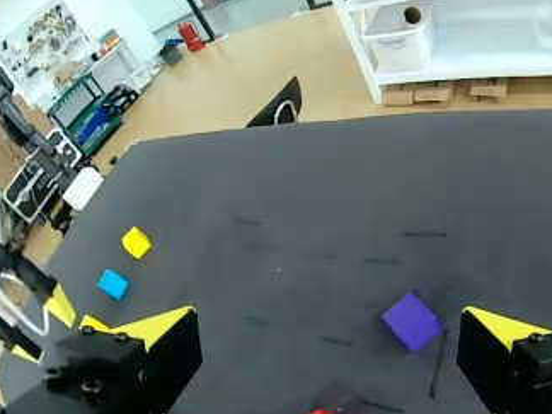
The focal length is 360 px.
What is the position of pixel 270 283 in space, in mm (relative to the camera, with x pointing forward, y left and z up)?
(371, 8, -80)

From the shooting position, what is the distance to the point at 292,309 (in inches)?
13.24

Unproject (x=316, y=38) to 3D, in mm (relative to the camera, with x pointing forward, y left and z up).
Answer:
(2761, -295, 1404)

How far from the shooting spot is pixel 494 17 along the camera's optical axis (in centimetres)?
143.1

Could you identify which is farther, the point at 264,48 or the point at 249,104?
the point at 264,48

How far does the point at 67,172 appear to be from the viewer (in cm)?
248.5

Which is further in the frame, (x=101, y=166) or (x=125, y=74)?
(x=125, y=74)

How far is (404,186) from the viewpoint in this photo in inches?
14.22

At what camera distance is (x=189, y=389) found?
0.332 m

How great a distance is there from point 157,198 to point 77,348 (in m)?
0.564

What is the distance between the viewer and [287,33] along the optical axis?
3169 millimetres

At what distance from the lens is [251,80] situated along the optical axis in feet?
9.010

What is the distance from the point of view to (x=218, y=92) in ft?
9.616

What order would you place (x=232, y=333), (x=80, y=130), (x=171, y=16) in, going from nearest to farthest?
(x=232, y=333) < (x=80, y=130) < (x=171, y=16)

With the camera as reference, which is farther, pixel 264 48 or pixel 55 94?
pixel 55 94

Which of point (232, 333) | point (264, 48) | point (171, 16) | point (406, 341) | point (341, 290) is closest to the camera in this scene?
point (406, 341)

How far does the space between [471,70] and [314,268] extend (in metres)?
1.423

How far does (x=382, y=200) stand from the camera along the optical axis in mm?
365

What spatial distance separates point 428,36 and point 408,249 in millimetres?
1500

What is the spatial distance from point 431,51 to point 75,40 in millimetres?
4562

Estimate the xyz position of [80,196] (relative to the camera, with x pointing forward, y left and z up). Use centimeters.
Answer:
(241.0, 146.8, 5.5)

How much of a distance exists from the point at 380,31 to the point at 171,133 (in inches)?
76.89

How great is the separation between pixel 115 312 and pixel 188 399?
0.693 ft
